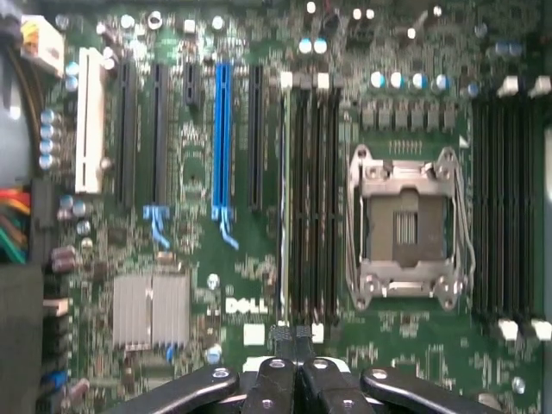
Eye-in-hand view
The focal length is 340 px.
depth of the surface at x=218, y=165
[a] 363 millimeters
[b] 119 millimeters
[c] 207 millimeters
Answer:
[c] 207 millimeters
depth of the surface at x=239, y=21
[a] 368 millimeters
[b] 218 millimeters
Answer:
[b] 218 millimeters
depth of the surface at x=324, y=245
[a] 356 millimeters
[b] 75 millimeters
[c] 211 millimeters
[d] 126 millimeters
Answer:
[c] 211 millimeters
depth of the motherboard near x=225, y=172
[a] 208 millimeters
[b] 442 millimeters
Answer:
[a] 208 millimeters
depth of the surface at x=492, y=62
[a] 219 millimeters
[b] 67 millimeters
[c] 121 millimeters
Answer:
[a] 219 millimeters
